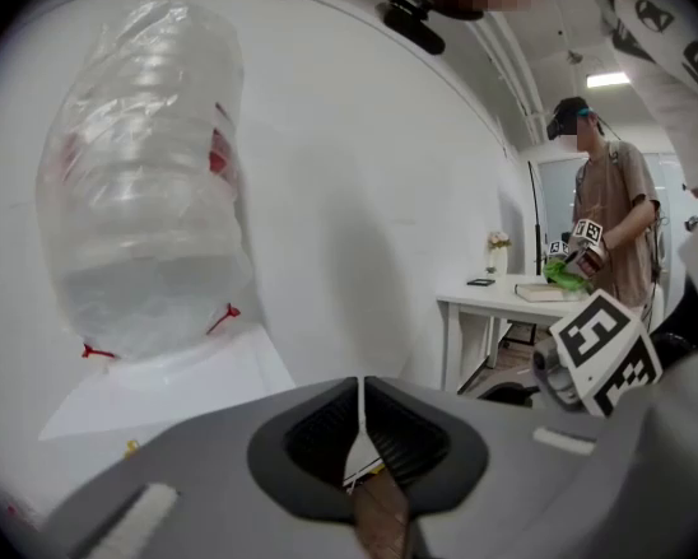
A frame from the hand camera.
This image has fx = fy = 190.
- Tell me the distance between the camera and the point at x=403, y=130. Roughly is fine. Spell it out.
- Twenty-three inches
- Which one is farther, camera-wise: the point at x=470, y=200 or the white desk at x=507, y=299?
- The point at x=470, y=200
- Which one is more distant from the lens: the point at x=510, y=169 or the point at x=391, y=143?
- The point at x=510, y=169
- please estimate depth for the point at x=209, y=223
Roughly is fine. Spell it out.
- Seven inches
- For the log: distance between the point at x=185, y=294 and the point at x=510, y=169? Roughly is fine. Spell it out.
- One hundred one inches
